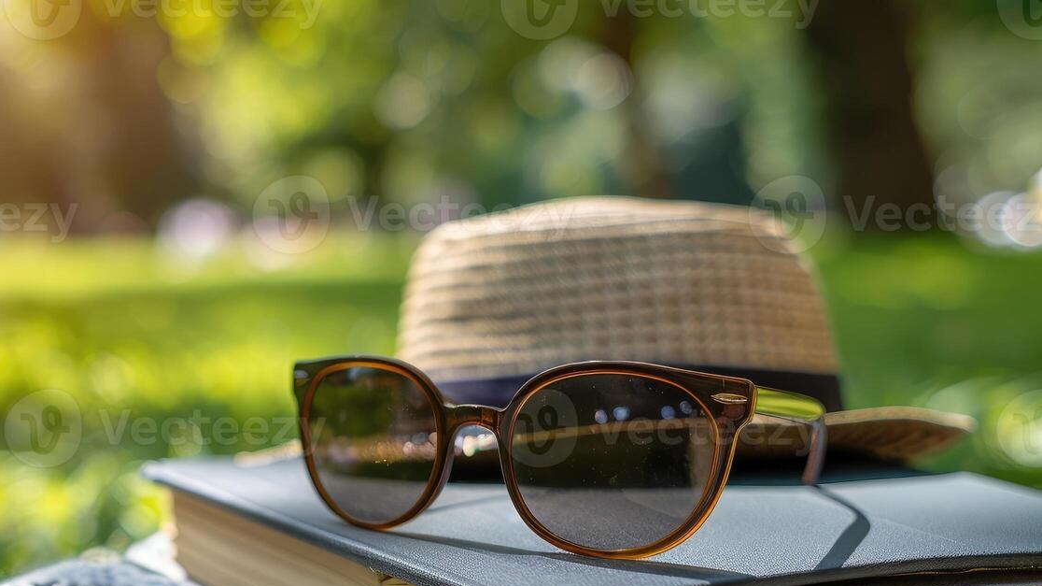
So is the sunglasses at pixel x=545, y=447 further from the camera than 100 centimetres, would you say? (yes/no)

no

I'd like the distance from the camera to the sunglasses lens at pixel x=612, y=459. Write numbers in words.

forty-five centimetres

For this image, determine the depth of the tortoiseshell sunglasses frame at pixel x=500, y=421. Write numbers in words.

forty-six centimetres

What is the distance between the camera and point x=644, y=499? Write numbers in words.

forty-four centimetres

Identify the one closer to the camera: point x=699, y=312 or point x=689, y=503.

point x=689, y=503

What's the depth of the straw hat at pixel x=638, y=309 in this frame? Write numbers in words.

fifty-five centimetres

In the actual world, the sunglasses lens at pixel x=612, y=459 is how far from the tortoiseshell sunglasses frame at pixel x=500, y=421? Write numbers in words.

three centimetres

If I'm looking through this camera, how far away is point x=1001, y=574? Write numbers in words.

forty-two centimetres

